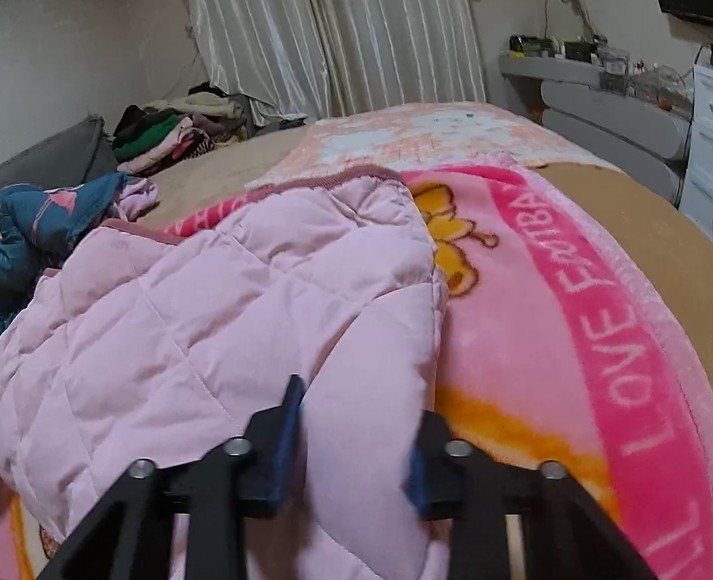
Depth of the surface at (x=333, y=128) from the viewer?
A: 115 cm B: 78 cm
A
How far into the scene is the bright pink fleece blanket at (x=587, y=328), counting from the camera?
A: 21 cm B: 41 cm C: 82 cm
A
Next, the distance between the surface at (x=276, y=154) and the bright pink fleece blanket at (x=587, y=328).
A: 21 cm B: 101 cm C: 10 cm D: 46 cm
B
Tell me how far into the scene the surface at (x=433, y=463) sits, measured from the camera.
A: 8 cm B: 5 cm
A
